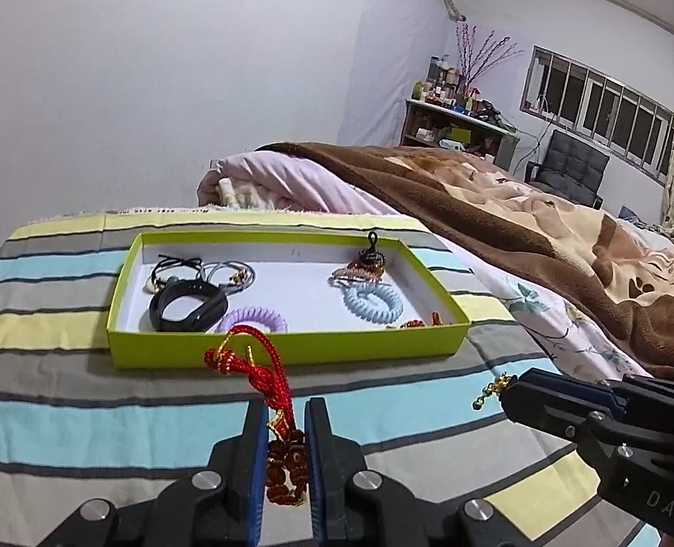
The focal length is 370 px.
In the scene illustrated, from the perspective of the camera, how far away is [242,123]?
4.688 ft

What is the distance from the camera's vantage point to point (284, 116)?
5.203ft

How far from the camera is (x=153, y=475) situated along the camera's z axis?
0.156m

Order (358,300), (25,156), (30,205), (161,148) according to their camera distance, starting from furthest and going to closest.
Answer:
(161,148)
(30,205)
(25,156)
(358,300)

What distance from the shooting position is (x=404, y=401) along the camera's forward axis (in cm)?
24.7

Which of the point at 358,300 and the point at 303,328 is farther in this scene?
the point at 358,300

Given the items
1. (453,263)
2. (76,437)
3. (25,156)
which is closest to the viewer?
(76,437)

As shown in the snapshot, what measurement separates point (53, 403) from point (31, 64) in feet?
3.704

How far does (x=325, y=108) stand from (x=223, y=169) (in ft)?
4.001

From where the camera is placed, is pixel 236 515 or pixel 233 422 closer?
pixel 236 515

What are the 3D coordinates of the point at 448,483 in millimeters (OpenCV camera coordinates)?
(75, 128, 195)

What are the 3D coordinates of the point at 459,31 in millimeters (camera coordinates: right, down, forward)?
(991, -1841, 2219)

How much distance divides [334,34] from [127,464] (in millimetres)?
1920

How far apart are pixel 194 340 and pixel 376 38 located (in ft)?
6.981

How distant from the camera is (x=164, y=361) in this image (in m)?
0.217

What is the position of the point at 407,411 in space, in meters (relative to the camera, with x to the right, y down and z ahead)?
(0.052, 0.095, 0.240)

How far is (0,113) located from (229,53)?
871 mm

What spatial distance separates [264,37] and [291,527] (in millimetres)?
1617

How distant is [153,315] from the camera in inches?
9.47

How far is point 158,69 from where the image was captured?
102.5 centimetres

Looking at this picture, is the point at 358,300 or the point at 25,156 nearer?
the point at 358,300

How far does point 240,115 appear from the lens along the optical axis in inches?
54.83

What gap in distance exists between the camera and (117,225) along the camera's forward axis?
38.2cm
